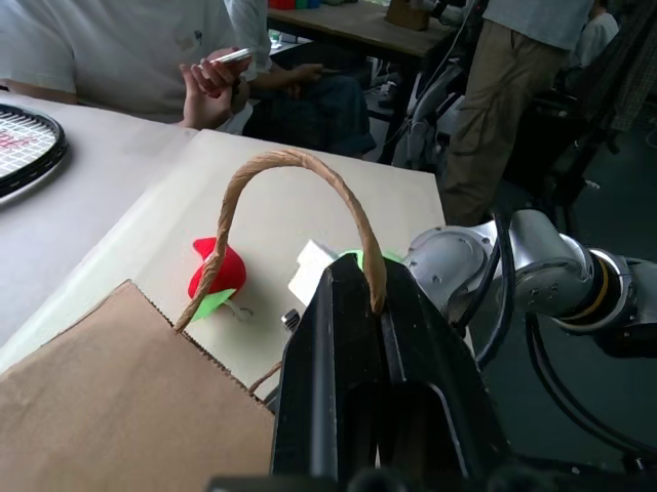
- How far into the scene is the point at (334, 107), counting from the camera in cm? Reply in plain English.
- The depth of the point at (334, 107) is 126.4 centimeters.
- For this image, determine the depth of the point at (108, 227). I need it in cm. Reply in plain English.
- The depth of the point at (108, 227) is 41.2 centimeters.
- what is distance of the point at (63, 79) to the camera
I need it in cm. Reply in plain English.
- By my estimate, the point at (63, 79) is 66.3 centimeters from the camera.
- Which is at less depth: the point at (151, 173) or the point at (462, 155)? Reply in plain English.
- For the point at (151, 173) versus the point at (462, 155), closer to the camera is the point at (151, 173).
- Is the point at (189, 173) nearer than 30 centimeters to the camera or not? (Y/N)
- N
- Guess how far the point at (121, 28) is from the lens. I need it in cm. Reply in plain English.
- The scene depth at the point at (121, 28) is 69.6 centimeters.
